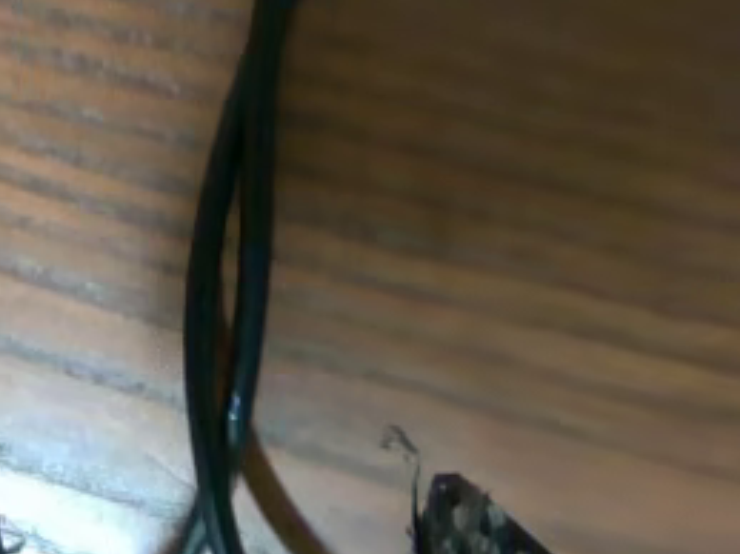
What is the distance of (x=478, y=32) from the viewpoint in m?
0.143

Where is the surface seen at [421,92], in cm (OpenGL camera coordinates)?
(0.7, 2.8, -14.3)

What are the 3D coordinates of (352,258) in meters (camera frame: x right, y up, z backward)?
(-0.003, 0.003, -0.145)

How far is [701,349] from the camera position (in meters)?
0.152

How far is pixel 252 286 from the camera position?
5.58 inches

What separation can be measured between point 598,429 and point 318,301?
0.047 meters

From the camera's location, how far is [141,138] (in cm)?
13.9

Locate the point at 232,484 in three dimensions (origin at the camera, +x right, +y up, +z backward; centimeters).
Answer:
(-2.2, -3.2, -14.5)

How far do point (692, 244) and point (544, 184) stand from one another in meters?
0.024

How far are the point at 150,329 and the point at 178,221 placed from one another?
18mm

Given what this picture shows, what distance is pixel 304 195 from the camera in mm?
143

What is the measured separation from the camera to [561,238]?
148 millimetres

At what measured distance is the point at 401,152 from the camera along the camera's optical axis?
0.472ft

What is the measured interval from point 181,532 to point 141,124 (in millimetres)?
65

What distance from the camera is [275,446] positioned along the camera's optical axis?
0.146 meters

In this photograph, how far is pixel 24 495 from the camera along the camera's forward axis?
0.466ft

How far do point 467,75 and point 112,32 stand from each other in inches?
2.13
